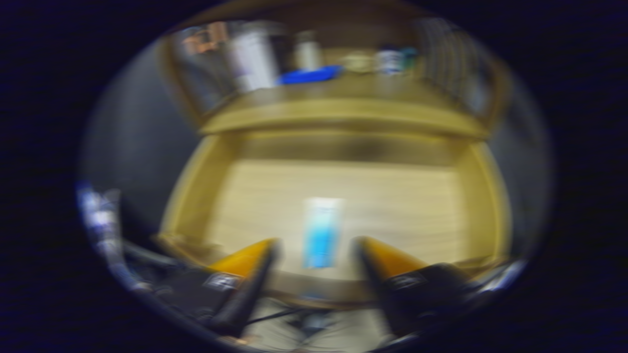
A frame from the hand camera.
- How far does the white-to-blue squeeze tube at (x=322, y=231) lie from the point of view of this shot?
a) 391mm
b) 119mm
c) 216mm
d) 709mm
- c
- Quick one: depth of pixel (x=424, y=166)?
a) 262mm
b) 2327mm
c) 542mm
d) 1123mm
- a
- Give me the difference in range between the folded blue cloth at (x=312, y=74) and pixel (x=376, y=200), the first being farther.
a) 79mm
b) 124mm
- a
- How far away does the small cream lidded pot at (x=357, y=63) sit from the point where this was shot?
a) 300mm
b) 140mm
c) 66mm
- a
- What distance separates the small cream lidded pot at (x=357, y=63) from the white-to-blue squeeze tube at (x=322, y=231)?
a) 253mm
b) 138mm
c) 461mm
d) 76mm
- c
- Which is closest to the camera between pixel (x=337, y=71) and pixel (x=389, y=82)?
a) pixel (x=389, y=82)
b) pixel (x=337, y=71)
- a
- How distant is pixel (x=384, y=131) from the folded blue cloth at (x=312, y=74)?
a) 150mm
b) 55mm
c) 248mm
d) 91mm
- c
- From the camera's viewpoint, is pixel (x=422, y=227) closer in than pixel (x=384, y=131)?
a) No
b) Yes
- b
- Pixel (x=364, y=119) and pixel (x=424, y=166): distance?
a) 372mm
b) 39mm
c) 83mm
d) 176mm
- d
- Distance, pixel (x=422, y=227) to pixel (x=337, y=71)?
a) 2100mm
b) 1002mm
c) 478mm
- c
